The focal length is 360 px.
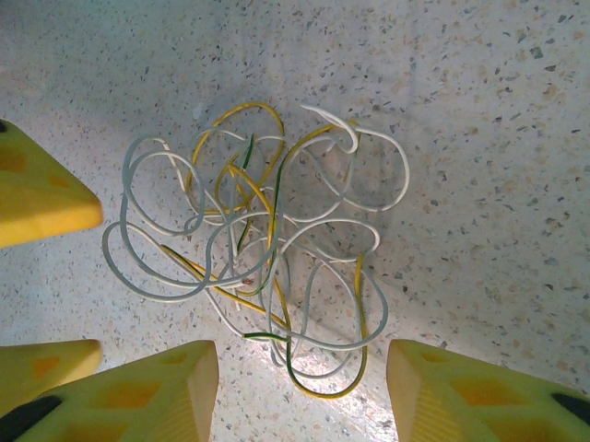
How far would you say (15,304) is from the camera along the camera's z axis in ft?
1.000

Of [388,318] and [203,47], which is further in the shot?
[203,47]

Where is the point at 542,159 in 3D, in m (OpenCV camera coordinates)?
(0.084, -0.022, 0.121)

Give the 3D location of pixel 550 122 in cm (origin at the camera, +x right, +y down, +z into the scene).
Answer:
(8.6, -3.5, 12.1)

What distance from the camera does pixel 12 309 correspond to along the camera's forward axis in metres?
0.307

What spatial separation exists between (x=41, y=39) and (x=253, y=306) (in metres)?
0.337

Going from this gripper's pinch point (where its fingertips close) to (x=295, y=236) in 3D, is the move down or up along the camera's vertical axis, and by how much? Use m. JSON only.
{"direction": "up", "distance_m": 0.030}

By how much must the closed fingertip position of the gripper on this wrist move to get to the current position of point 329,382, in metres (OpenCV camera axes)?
(0.013, 0.032, 0.060)

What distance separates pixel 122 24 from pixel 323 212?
0.222 metres

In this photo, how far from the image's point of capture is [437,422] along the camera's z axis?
0.205 ft

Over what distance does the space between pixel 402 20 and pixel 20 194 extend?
15.6 cm

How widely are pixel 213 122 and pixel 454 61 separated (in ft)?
0.414

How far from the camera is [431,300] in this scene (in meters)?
0.135

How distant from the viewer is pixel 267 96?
18.5 cm

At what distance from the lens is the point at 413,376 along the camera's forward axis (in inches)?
2.92

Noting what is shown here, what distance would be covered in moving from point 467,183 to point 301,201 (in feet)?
0.232

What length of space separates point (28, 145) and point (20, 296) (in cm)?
25.3

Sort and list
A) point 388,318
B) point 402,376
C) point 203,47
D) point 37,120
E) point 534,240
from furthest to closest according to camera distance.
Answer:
point 37,120 > point 203,47 > point 388,318 > point 534,240 > point 402,376

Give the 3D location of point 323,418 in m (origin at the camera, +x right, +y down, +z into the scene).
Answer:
(0.011, 0.083, 0.153)

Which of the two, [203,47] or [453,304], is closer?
[453,304]

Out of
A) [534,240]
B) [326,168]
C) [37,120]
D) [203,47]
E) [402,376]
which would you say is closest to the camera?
[402,376]

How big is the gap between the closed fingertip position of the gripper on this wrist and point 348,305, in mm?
63

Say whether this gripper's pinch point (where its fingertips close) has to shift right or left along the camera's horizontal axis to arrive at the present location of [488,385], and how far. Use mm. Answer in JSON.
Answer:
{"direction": "right", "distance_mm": 37}

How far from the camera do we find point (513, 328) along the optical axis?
0.397 ft

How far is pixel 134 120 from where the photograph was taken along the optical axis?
24.2 centimetres

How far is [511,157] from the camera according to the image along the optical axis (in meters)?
0.126

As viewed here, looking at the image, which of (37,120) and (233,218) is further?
(37,120)
